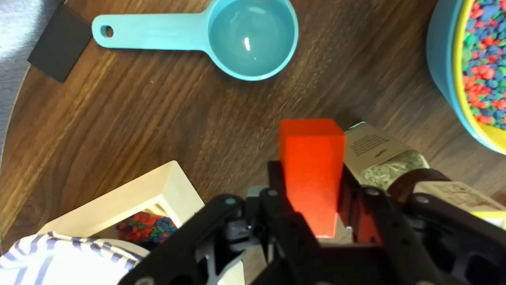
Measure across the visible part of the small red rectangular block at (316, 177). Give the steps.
Physical size ~ 2.8 cm
Opposite edges: (284, 177), (340, 178)
Apparent size = sqrt((340 - 284)**2 + (178 - 177)**2) = 56 px
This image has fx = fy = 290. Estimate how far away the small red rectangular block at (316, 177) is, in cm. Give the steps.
Depth = focal length * physical size / apparent size = 290 * 2.8 / 56 = 14.5 cm
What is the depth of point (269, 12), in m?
0.20
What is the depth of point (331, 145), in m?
0.14
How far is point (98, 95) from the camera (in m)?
0.22
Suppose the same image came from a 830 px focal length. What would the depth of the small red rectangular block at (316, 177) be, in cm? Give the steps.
Depth = focal length * physical size / apparent size = 830 * 2.8 / 56 = 41.5 cm
